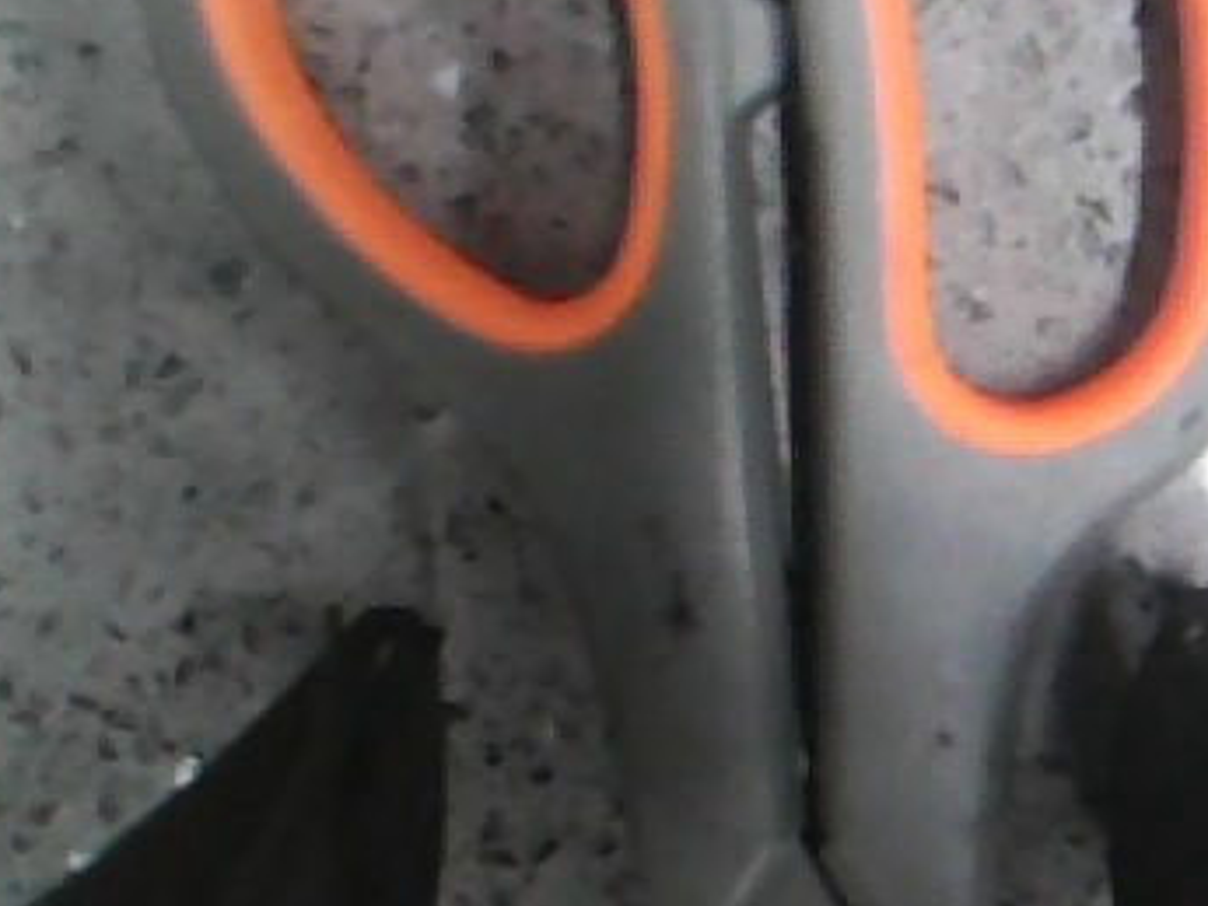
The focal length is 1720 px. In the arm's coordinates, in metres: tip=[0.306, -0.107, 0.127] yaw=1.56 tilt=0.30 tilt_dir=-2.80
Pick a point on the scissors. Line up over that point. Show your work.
Scissors: at (810, 827)
Spot straight below the gripper: (795, 706)
Error right in the image ~ 0.001 m
Error up in the image ~ -0.009 m
Image right, in the arm's axes = (cos(yaw), sin(yaw)) = (cos(1.56), sin(1.56)) = (0.011, 1.000)
Image up, in the arm's axes = (-sin(yaw), cos(yaw)) = (-1.000, 0.011)
Move = error right * image right + error up * image up = 0.001 * (0.011, 1.000) + (-0.009) * (-1.000, 0.011) = (0.009, 0.001) m
Target = tip + move = (0.306, -0.107) + (0.009, 0.001) = (0.315, -0.106) m
Length of the move = sqrt(0.009**2 + 0.001**2) = 0.009 m
Lined up before moving (within 0.02 m)? 0.009 < 0.02, so yes
